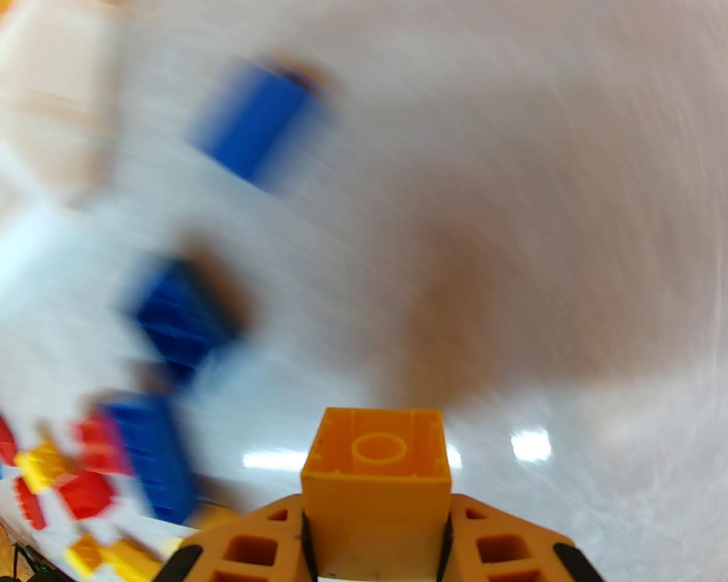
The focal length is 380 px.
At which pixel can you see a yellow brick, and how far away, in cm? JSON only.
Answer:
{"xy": [375, 460], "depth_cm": 7.9}

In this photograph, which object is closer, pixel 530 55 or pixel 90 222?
pixel 530 55

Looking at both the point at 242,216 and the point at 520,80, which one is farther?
the point at 242,216

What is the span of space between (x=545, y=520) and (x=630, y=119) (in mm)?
169

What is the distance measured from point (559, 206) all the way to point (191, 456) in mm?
188

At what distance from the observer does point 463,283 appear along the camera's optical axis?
0.13m

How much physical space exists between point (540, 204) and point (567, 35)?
77 mm

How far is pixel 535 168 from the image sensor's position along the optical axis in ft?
0.38

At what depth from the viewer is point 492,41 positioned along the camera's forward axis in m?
0.11

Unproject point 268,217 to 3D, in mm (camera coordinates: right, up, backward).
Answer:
(-37, 35, -135)

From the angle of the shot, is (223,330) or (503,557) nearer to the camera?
(503,557)

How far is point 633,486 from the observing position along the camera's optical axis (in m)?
0.12

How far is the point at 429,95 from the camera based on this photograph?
117mm

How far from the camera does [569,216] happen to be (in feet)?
0.38

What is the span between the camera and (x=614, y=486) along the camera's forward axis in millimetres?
125

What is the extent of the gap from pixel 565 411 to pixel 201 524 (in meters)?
0.17

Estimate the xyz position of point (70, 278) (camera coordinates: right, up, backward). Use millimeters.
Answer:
(-168, 20, -162)

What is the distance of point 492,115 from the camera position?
114mm
